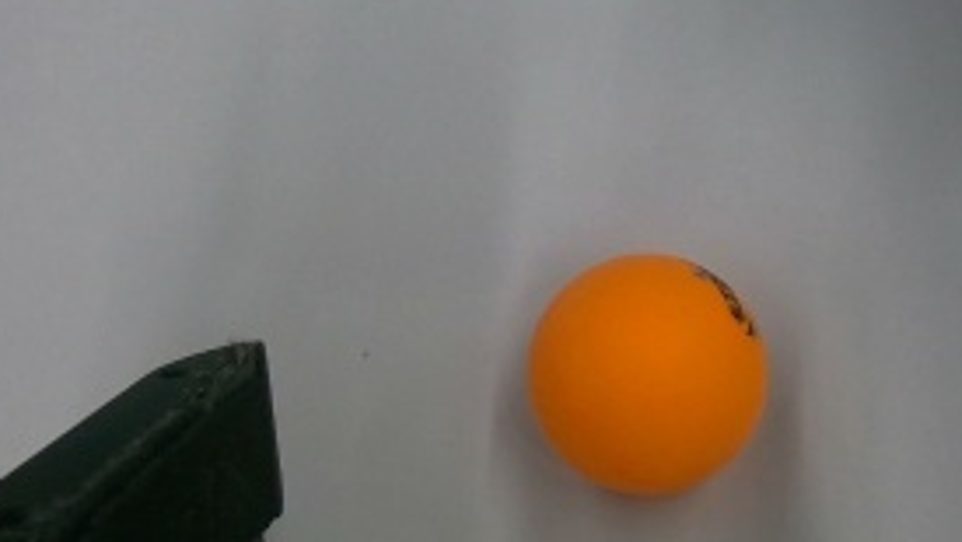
What gripper opening do I need for the ball? 3.9 centimeters
Distance of the ball from the lens? 11.5 centimeters
